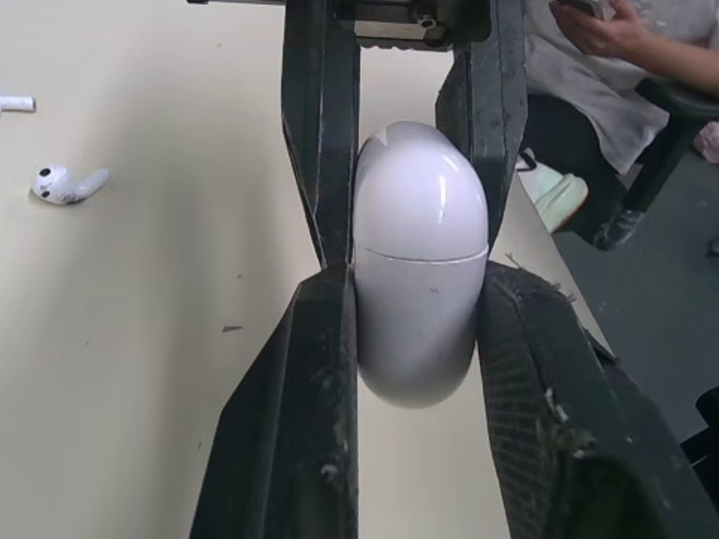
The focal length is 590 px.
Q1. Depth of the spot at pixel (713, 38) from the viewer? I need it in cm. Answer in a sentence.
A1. In camera coordinates, the spot at pixel (713, 38) has a depth of 92.0 centimetres.

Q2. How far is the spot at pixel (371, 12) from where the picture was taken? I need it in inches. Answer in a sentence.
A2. The spot at pixel (371, 12) lies at roughly 5.5 inches from the camera.

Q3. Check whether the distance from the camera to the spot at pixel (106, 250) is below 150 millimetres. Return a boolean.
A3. False

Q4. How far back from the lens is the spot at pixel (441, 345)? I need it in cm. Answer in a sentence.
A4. The camera sees the spot at pixel (441, 345) at a depth of 8.5 centimetres.

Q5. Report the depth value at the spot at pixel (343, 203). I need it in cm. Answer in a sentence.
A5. The camera is separated from the spot at pixel (343, 203) by 10.7 centimetres.

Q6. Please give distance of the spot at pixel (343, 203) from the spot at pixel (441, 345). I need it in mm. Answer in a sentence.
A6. The actual distance between the spot at pixel (343, 203) and the spot at pixel (441, 345) is close to 35 millimetres.

